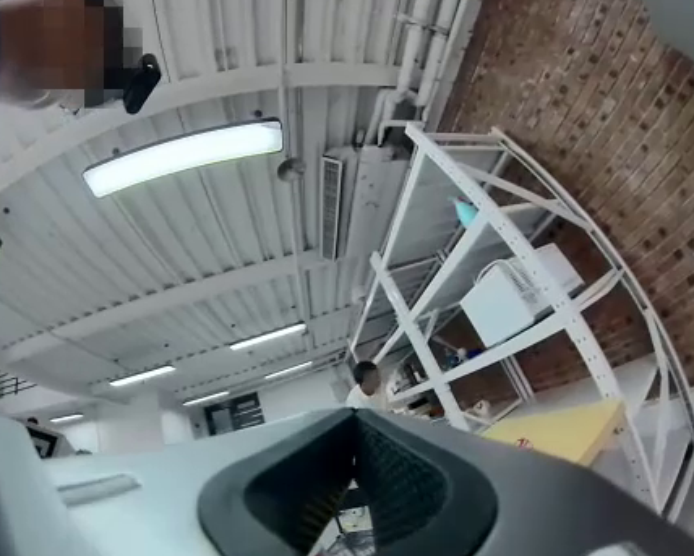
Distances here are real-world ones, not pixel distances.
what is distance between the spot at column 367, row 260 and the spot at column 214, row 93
~275.4 cm.
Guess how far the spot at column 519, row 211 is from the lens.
~83.4 cm.
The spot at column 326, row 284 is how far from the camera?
~371.7 cm.
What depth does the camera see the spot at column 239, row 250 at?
~246.1 cm.
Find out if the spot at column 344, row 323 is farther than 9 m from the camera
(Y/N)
N.
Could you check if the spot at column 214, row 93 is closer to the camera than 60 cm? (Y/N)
N.
